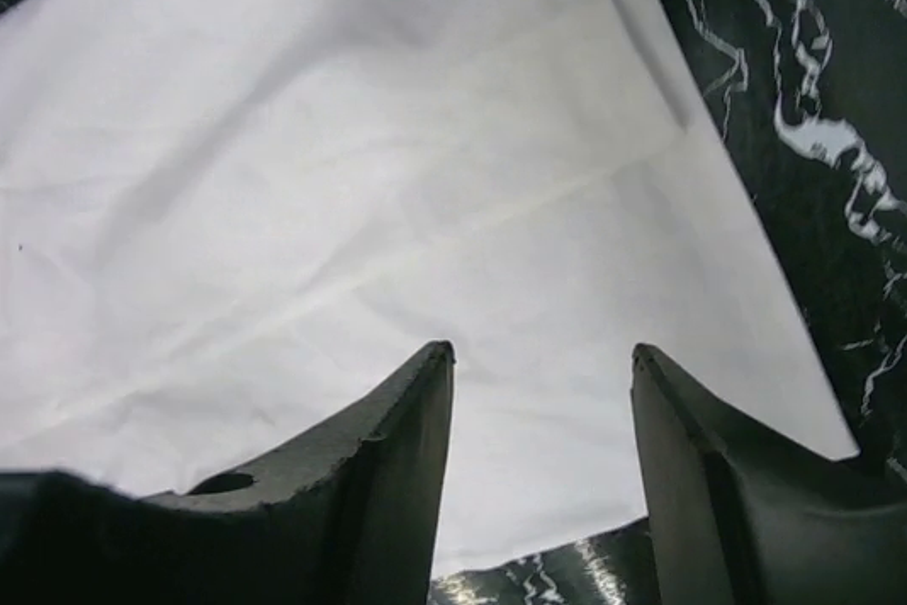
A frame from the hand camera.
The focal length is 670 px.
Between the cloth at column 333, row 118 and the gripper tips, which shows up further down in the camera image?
the gripper tips
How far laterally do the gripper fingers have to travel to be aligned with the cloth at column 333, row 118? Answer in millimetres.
left 77
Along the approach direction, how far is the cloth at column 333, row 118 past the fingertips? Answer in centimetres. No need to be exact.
12
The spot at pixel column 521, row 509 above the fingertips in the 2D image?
no
